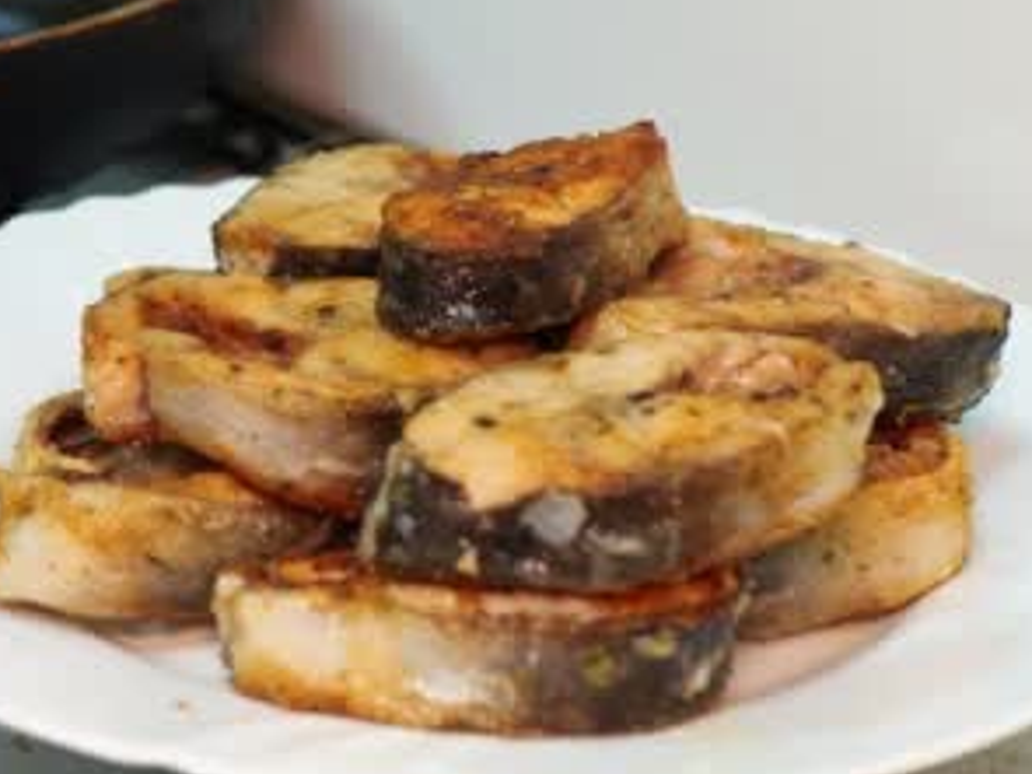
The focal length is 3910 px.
deeper object, the stack of fried fish @ column 498, row 439 vs pixel column 935, row 208: Pixel column 935, row 208
deeper object, pixel column 739, row 99 vs pixel column 627, row 390: Pixel column 739, row 99
line length pixel column 935, row 208 to pixel column 739, row 99: 6.6 centimeters
